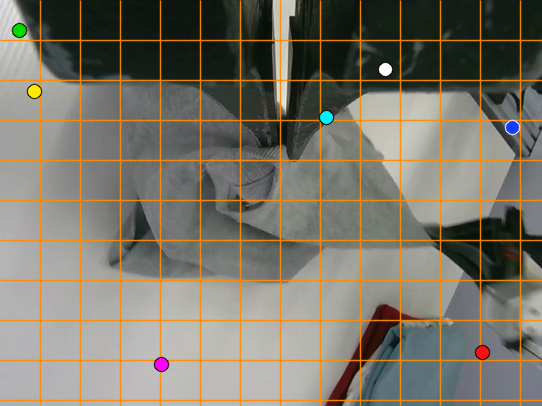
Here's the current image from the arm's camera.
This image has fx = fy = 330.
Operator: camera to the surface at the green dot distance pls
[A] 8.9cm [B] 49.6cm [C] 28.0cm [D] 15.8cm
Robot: C
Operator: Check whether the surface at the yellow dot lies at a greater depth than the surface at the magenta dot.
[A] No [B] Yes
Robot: A
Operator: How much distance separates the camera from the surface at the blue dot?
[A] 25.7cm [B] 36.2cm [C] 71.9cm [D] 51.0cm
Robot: C
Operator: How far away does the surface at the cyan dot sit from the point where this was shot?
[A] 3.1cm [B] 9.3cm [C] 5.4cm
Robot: B
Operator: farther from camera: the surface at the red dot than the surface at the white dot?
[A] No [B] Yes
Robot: B
